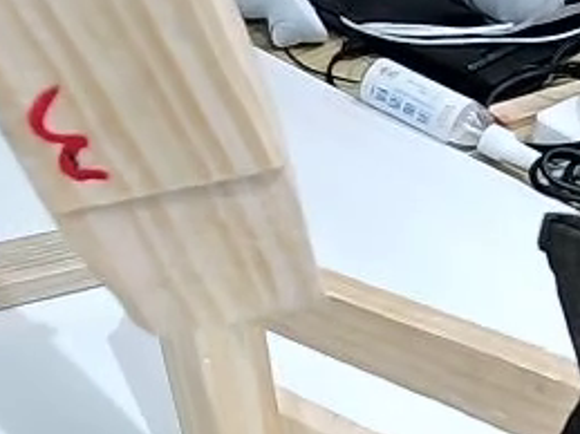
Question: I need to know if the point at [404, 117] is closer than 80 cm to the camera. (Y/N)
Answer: Y

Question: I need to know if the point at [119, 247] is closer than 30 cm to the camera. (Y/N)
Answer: Y

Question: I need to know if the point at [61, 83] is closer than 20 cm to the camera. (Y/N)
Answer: Y

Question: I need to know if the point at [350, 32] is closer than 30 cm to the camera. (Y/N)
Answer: N

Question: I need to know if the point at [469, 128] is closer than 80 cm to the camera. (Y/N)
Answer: Y

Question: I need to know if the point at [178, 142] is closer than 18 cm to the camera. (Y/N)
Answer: Y

